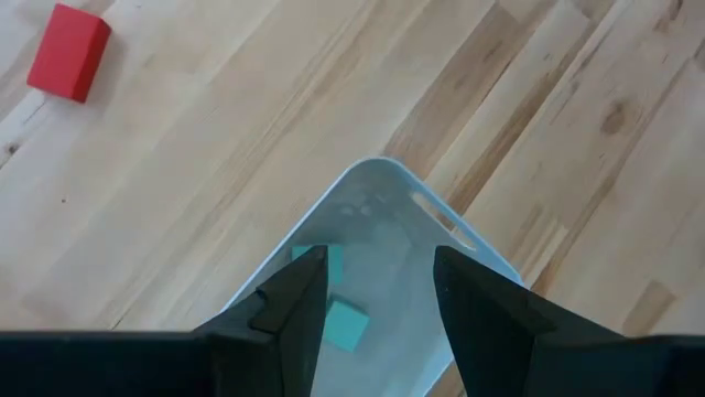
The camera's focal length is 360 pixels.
**Question:** Moving a pointer leftward across the image, is the teal block at pixel (x=346, y=320) reached after the red block at pixel (x=67, y=60)?
1: yes
2: no
**Answer:** 2

**Question:** If this photo is mirrored horizontally, which side of the teal block at pixel (x=346, y=320) will the red block at pixel (x=67, y=60) be on, right or left?
1: left
2: right
**Answer:** 2

**Question:** If a scanner read this picture from top to bottom, which of the red block at pixel (x=67, y=60) or the teal block at pixel (x=346, y=320) would get scanned last?
1: the teal block
2: the red block
**Answer:** 1

